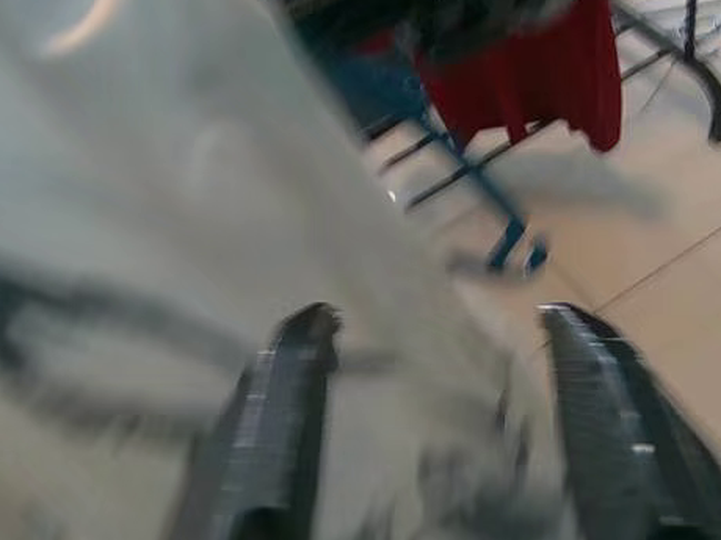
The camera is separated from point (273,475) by 7.2cm.
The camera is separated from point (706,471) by 7.2cm.
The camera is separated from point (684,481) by 7.0cm.
